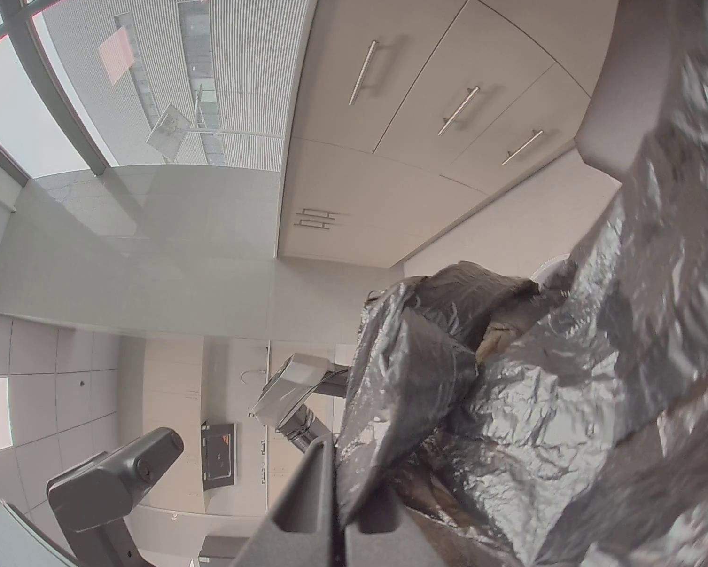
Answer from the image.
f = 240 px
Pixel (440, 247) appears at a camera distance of 121cm.
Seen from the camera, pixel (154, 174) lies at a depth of 112cm.
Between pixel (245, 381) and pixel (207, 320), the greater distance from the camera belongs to pixel (245, 381).
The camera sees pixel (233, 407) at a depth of 250cm.
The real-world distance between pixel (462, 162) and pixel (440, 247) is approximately 59cm.
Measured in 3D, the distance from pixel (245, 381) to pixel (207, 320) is 197cm.
